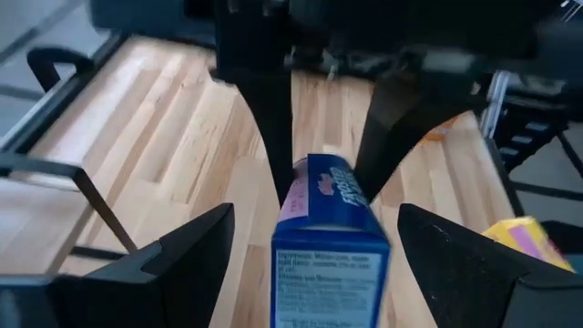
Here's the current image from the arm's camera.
How far do the arm's fingertips sit from the blue cereal box at [331, 246] in mm?

13mm

